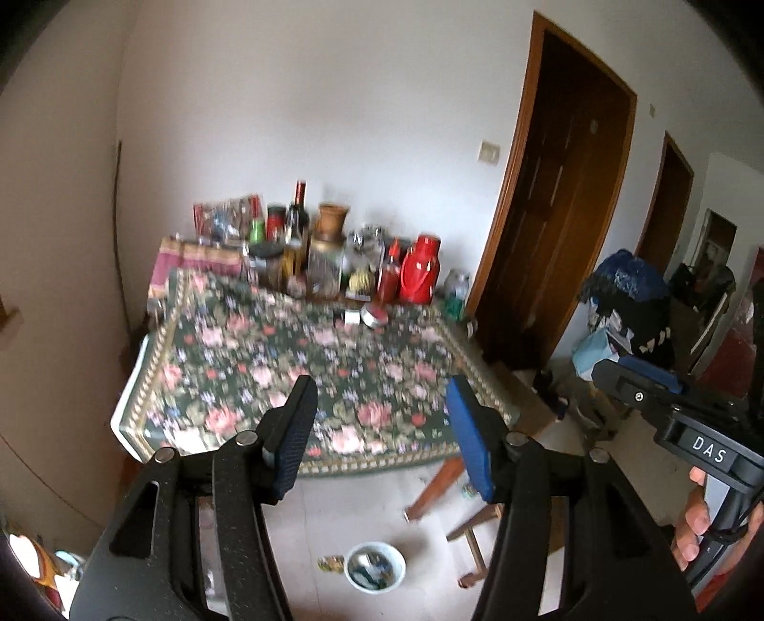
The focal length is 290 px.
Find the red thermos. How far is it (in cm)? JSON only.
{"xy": [420, 275], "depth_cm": 78.3}
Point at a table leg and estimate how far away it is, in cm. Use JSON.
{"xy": [435, 483], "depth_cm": 73.5}
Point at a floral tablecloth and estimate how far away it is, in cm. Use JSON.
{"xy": [268, 363], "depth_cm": 53.8}
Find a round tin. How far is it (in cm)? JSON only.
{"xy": [374, 316], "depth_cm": 68.9}
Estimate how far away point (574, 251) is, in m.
1.512
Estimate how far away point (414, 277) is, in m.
0.794
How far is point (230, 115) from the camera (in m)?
0.711
